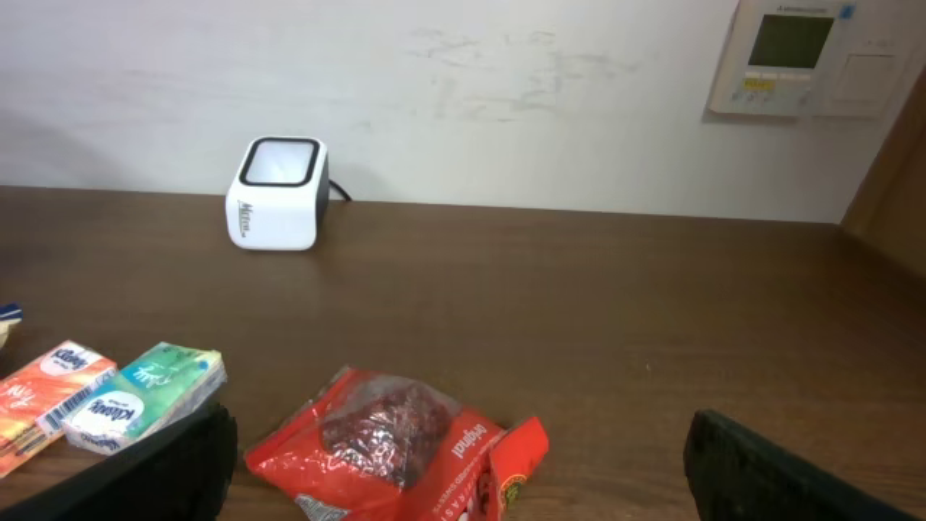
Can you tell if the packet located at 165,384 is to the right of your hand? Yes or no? no
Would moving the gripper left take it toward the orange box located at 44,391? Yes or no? yes
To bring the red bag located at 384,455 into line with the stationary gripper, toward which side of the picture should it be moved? right
